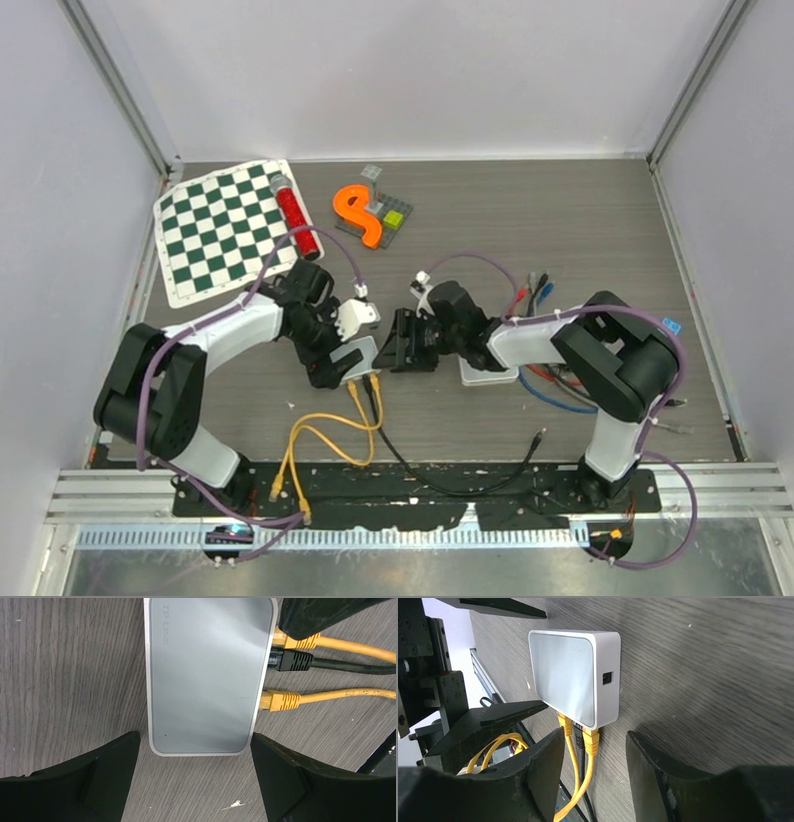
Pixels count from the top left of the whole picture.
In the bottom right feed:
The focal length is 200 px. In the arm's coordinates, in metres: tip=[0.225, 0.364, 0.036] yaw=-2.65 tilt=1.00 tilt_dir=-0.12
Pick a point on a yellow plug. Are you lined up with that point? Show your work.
Yellow plug: at (592, 740)
Going straight down, the gripper lands at: (598, 731)
Offset right in the picture ≈ -0.012 m
Offset up in the picture ≈ -0.015 m
Picture right, in the arm's axes = (cos(yaw), sin(yaw)) = (cos(-2.65), sin(-2.65)) = (-0.882, -0.472)
Picture up, in the arm's axes = (-sin(yaw), cos(yaw)) = (0.472, -0.882)
Move = offset right × picture right + offset up × picture up = -0.012 × (-0.882, -0.472) + (-0.015) × (0.472, -0.882) = (0.004, 0.019) m
Goal = tip + move = (0.225, 0.364) + (0.004, 0.019) = (0.229, 0.383) m
Distance to move = √(0.004² + 0.019²) = 0.019 m
Lined up (within 0.02 m)? 0.019 < 0.02, so yes
